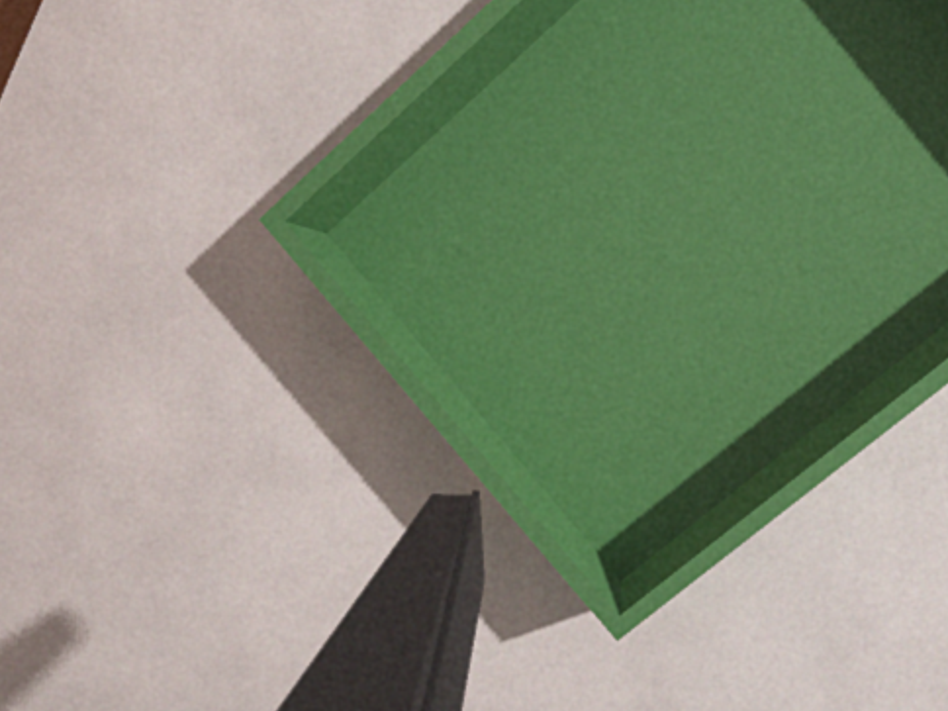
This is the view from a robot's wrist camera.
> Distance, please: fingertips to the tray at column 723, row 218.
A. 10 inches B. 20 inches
A
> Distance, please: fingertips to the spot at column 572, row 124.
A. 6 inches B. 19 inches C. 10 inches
C
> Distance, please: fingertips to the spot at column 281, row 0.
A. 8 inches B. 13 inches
B
